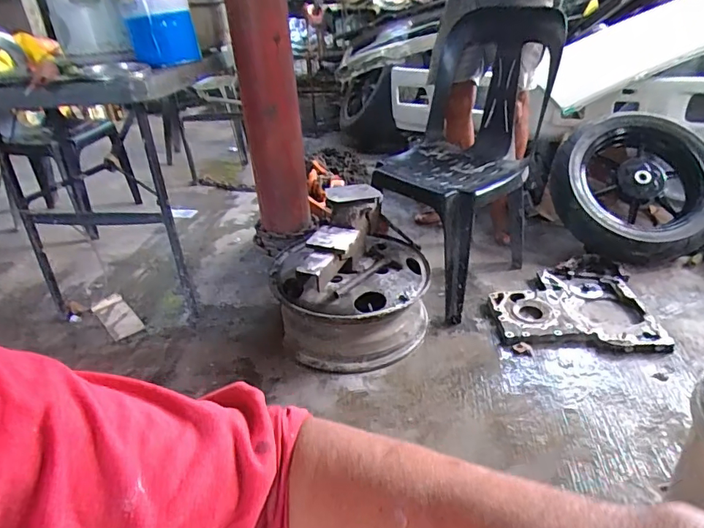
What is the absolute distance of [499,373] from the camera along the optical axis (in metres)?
1.24

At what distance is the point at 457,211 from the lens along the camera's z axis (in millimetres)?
1257

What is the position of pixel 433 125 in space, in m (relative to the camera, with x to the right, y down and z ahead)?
(0.278, -0.472, 1.668)

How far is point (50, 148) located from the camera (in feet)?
6.83

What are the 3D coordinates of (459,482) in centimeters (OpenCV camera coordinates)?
(4.9, 10.0, 22.2)

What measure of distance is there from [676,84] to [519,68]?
3.142 feet

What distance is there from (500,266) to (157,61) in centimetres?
125.0

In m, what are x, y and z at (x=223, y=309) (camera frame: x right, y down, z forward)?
(-0.403, 0.144, 1.535)

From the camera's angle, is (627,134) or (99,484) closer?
(99,484)

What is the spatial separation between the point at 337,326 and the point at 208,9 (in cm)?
111.0

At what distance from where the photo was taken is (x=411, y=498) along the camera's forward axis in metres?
0.23

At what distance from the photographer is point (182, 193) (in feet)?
8.93

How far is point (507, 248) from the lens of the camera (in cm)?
173.1

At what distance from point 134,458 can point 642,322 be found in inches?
56.70

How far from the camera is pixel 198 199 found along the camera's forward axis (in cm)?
264.4

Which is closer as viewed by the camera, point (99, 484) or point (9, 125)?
point (99, 484)

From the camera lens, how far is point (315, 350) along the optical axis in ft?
4.16

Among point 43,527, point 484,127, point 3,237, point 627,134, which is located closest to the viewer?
point 43,527

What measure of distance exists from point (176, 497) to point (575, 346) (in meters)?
1.25

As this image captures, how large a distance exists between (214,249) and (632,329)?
1462 mm

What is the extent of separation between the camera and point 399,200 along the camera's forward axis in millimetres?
2098

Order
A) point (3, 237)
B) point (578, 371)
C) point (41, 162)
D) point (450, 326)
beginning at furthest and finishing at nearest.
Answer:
point (3, 237) > point (41, 162) > point (450, 326) > point (578, 371)

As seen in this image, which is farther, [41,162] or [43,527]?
[41,162]
